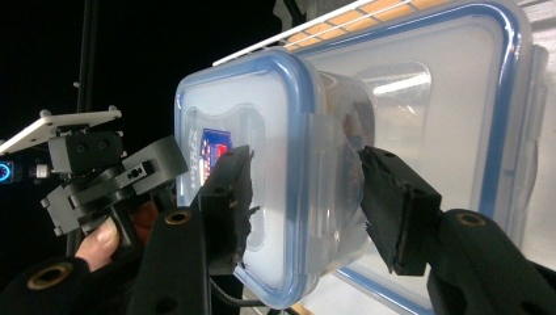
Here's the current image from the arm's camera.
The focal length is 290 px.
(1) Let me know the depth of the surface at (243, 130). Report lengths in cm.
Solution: 10.1
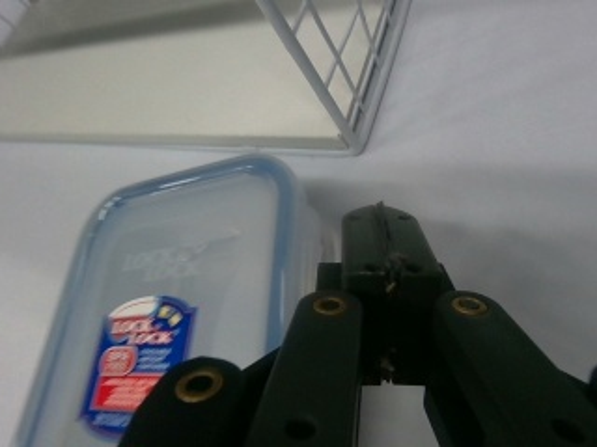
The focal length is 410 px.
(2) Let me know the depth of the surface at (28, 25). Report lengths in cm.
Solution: 39.2
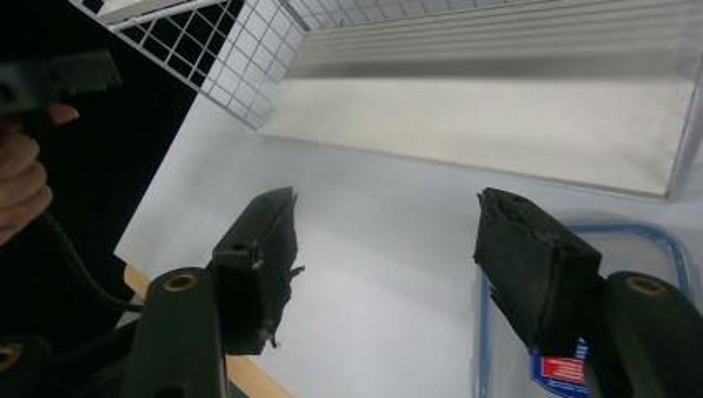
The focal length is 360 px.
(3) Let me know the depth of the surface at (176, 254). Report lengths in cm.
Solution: 47.3
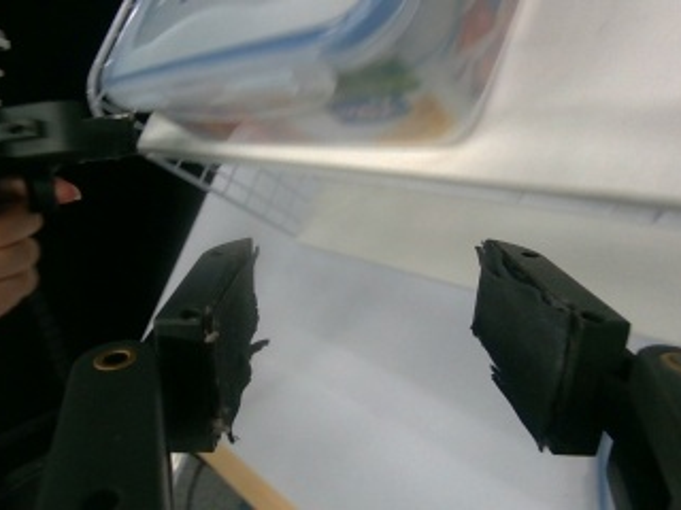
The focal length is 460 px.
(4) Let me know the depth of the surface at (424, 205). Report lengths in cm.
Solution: 40.0
